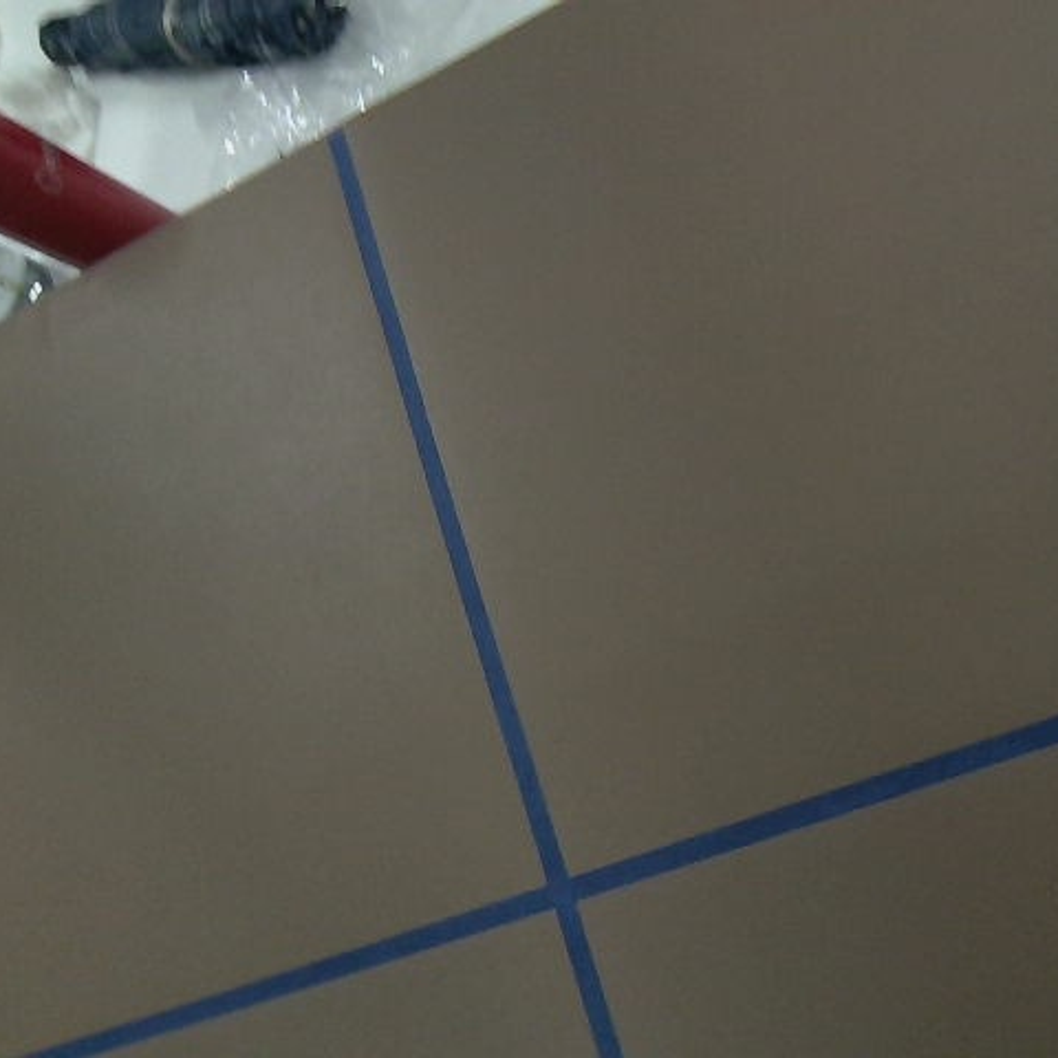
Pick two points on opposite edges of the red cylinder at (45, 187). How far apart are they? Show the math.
True size ≈ 5.7 cm
Edges: (16, 238), (65, 152)
Size in pixels = √((65 - 16)² + (238 - 152)²) = 99 px
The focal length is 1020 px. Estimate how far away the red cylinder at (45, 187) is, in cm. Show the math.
Distance = focal length × true size / size in pixels = 1020 × 5.7 / 99 = 58.7 cm
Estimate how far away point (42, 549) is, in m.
0.583
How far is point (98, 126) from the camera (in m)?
0.771
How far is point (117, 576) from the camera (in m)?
0.558
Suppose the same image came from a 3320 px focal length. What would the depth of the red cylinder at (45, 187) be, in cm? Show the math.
Distance = focal length × true size / size in pixels = 3320 × 5.7 / 99 = 191.2 cm
